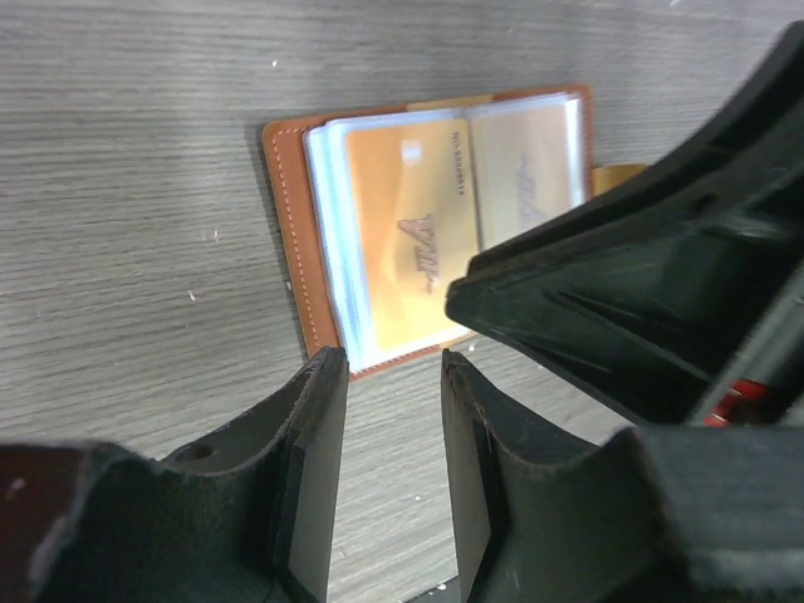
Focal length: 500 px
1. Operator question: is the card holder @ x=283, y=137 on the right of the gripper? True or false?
false
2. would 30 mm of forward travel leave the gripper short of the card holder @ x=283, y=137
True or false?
true
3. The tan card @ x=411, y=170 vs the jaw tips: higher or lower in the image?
higher
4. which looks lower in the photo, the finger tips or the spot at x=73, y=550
the spot at x=73, y=550
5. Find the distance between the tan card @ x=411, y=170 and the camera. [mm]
about 190 mm
